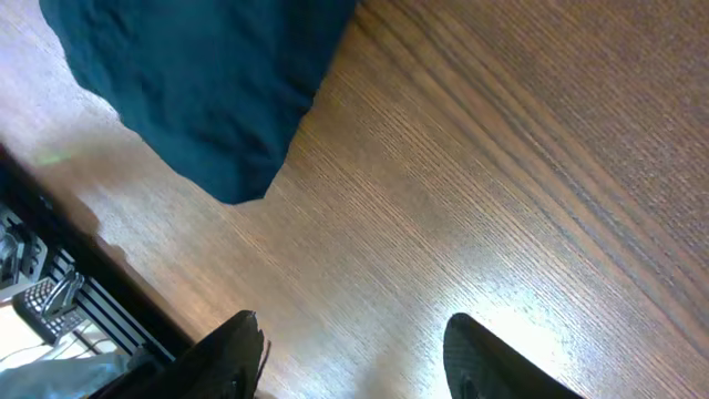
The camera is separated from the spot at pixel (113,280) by 35.2 centimeters.
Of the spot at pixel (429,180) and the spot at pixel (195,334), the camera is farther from the spot at pixel (195,334).
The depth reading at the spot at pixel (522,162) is 19.7 centimeters.
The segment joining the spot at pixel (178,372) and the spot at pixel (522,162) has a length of 19.0 centimeters.
